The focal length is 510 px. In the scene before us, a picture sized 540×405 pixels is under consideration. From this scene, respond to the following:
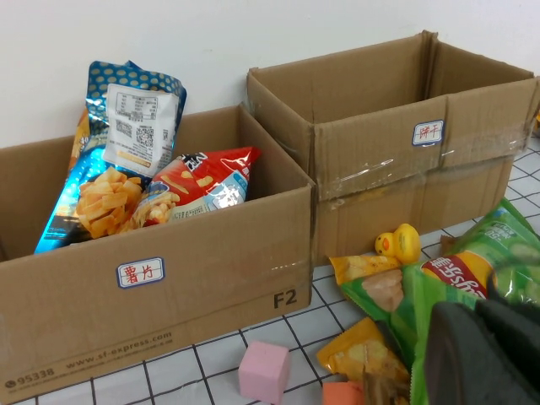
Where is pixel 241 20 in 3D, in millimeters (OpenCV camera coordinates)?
(-29, -221, 596)

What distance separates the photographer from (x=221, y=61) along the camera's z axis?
612mm

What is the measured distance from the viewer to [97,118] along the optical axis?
1.656 feet

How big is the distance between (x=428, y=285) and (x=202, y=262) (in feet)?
0.65

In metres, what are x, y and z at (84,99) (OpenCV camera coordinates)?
(-0.204, -0.125, 0.576)

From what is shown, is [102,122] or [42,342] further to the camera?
[102,122]

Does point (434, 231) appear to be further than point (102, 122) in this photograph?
Yes

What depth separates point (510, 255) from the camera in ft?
1.54

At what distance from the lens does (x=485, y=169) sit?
607 millimetres

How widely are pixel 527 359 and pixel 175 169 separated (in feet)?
1.56

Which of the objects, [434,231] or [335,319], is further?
[434,231]

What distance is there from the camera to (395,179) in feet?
1.81

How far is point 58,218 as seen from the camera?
0.49 metres

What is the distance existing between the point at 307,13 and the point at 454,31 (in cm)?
23.6

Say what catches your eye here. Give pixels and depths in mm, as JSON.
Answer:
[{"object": "green bag", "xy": [460, 271], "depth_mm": 464}]

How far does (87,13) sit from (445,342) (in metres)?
0.54

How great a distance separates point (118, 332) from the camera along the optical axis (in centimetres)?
45.7

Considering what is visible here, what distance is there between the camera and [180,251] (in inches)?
17.03
